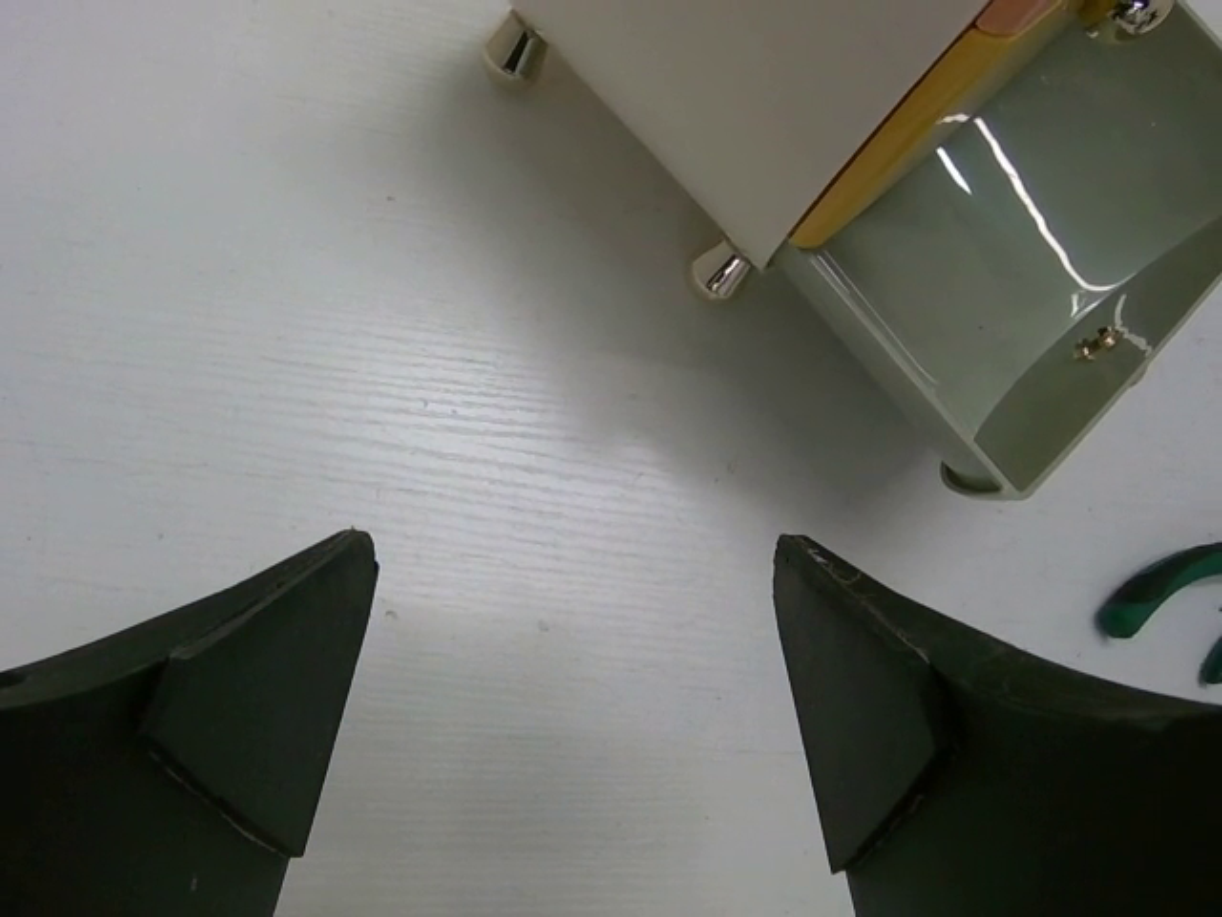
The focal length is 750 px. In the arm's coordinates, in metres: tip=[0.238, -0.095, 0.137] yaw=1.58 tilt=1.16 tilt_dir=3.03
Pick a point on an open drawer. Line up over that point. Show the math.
Open drawer: at (917, 287)
Where the gripper would land: (493, 601)
Gap right in the picture ≈ 0.167 m
Gap up in the picture ≈ 0.129 m
Picture right, in the arm's axes = (cos(yaw), sin(yaw)) = (cos(1.58), sin(1.58)) = (-0.009, 1.000)
Picture up, in the arm's axes = (-sin(yaw), cos(yaw)) = (-1.000, -0.009)
Move = gap right * picture right + gap up * picture up = 0.167 * (-0.009, 1.000) + 0.129 * (-1.000, -0.009) = (-0.131, 0.166) m
Target = tip + move = (0.238, -0.095) + (-0.131, 0.166) = (0.107, 0.071) m
Distance to move = sqrt((-0.131)^2 + 0.166^2) = 0.211 m
Lined up before moving (within 0.02 m)? 0.211 >= 0.02, so no
